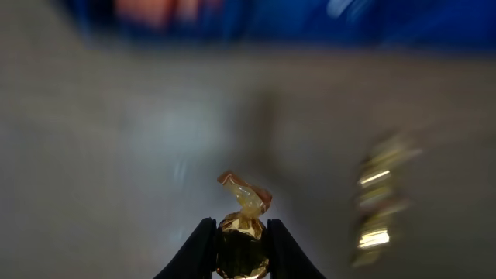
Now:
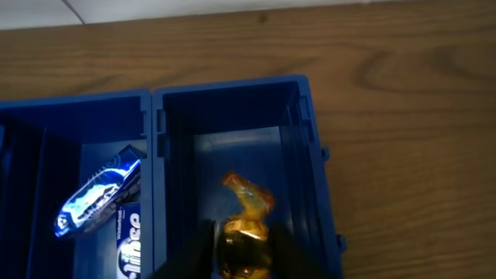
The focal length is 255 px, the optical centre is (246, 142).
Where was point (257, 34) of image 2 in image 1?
out of view
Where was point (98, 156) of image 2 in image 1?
out of view
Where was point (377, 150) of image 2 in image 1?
out of view
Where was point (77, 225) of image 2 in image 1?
out of view
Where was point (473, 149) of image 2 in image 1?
out of view
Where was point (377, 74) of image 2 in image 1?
out of view
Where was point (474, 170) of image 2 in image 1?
out of view
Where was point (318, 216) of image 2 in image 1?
moved
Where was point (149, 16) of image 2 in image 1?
out of view
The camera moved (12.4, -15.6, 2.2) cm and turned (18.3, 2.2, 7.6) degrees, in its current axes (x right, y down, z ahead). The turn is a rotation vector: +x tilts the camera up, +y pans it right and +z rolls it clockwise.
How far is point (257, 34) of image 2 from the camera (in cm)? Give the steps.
Same point in image 1: out of view, so can't triangulate
Depth ≈ 26.5 cm
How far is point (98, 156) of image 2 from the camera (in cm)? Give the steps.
Same point in image 1: out of view, so can't triangulate
Depth ≈ 21.9 cm
